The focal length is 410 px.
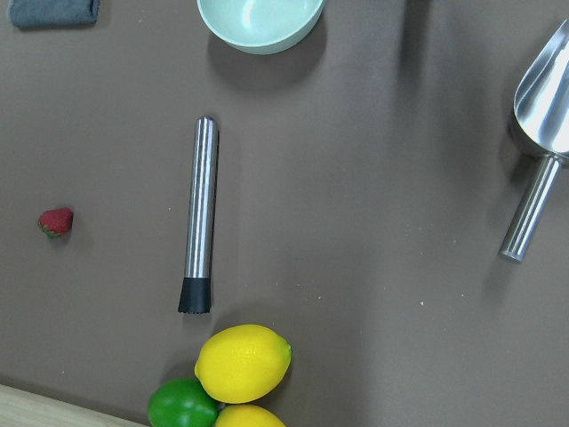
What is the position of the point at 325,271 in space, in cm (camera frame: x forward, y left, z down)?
(41.1, -4.0, 6.0)

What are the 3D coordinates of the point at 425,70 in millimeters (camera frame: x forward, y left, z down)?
(416, -141, -143)

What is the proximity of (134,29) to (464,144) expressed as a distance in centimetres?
39.8

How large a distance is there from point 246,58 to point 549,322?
399 millimetres

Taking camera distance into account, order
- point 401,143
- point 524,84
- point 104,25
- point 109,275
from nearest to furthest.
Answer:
point 524,84
point 401,143
point 109,275
point 104,25

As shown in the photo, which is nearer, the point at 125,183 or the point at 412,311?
the point at 412,311

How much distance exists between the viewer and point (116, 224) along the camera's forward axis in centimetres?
46.5

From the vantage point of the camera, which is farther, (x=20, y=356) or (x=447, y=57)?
(x=20, y=356)

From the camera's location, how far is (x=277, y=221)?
428 millimetres

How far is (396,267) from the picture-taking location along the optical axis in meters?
0.398

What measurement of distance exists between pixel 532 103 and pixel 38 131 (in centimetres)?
54.0

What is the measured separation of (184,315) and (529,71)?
405 millimetres

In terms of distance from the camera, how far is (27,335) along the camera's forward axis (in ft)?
1.545

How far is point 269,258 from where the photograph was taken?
425mm

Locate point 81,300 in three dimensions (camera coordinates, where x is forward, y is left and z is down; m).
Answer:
(0.462, 0.230, 0.099)

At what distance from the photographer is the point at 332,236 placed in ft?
1.360

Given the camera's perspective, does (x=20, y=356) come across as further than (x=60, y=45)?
No

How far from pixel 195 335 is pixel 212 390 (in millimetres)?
78

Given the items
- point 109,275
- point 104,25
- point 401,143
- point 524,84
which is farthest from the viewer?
point 104,25

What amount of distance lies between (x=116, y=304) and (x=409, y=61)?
0.405 m

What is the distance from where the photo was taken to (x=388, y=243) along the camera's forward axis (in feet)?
1.319

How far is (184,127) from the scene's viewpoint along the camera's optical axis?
0.463 metres

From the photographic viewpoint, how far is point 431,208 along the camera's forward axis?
39.8 cm
